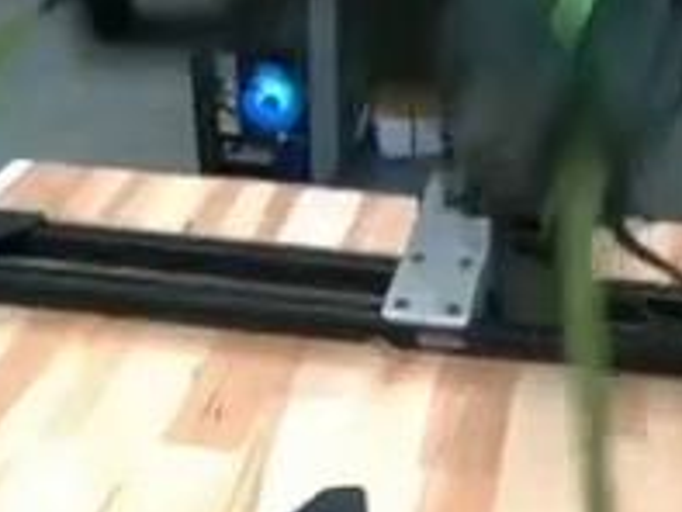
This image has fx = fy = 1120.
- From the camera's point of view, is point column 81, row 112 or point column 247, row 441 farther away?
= point column 81, row 112
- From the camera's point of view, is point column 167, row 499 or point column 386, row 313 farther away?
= point column 386, row 313
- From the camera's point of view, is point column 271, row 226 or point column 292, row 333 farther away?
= point column 271, row 226
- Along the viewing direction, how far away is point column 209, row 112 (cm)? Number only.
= 233.0
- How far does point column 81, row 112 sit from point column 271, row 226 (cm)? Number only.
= 251.0
